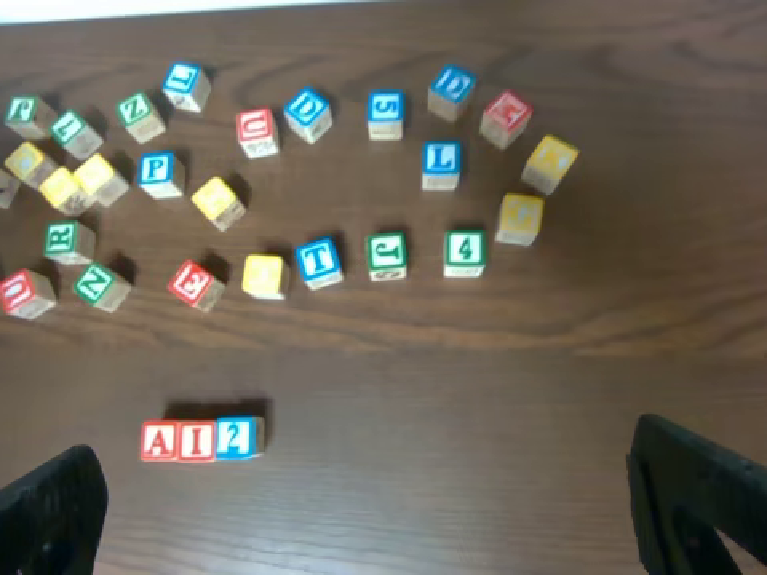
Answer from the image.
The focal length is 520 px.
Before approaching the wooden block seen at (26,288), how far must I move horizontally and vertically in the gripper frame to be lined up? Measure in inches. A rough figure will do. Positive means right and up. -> (-11, -5)
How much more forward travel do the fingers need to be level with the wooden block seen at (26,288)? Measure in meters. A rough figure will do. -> 0.33
